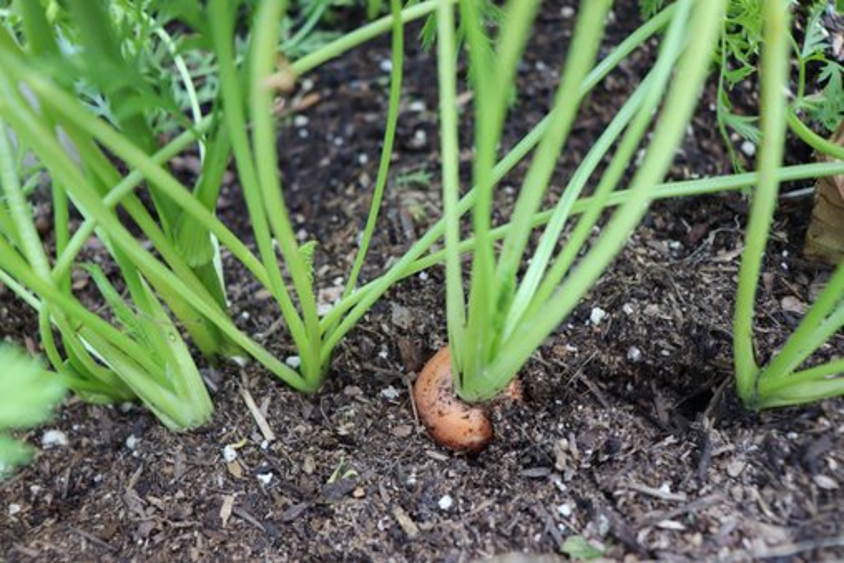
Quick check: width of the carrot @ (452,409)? 1.1 inches
